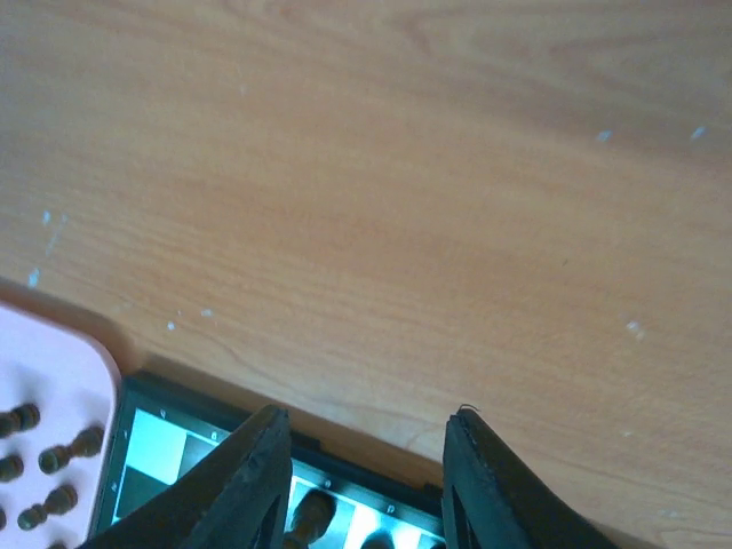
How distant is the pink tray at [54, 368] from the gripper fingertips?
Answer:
Measured from the fingertips, the pink tray is 257 millimetres away.
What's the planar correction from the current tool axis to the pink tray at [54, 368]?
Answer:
To line the gripper up with the pink tray at [54, 368] in its own frame, it should move 192 millimetres to the left and 96 millimetres down.
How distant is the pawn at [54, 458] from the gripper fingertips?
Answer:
Measured from the fingertips, the pawn at [54, 458] is 223 millimetres away.
